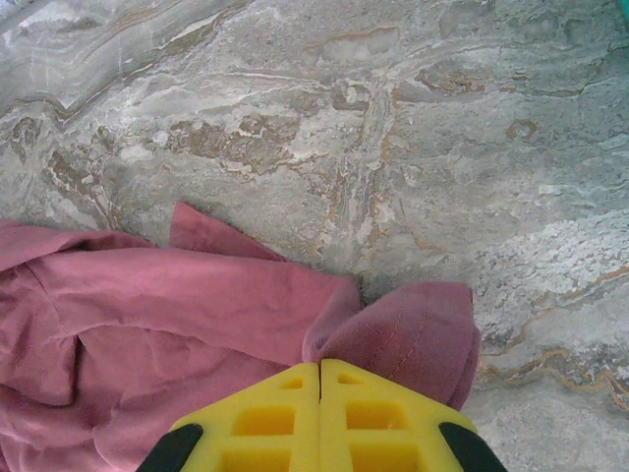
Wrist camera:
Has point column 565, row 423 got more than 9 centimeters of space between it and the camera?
Yes.
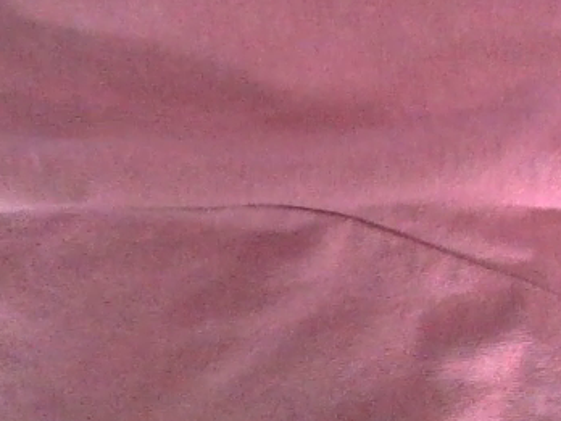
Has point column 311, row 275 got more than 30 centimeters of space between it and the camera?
No.
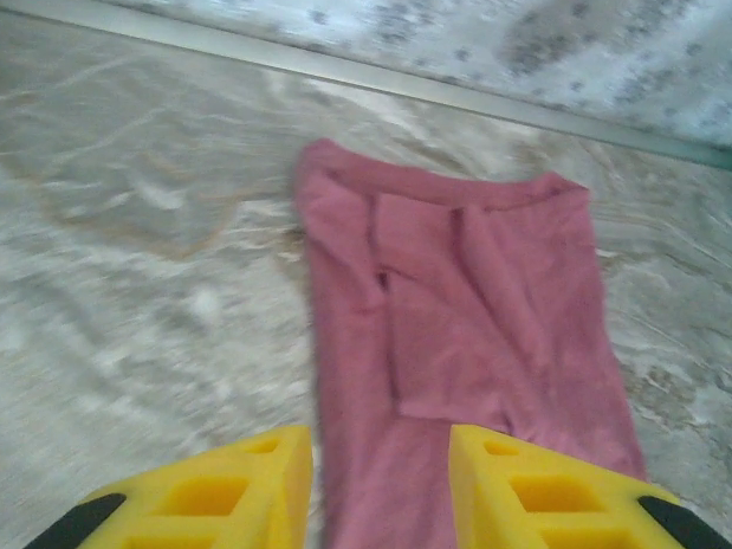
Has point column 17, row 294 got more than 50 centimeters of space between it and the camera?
No.
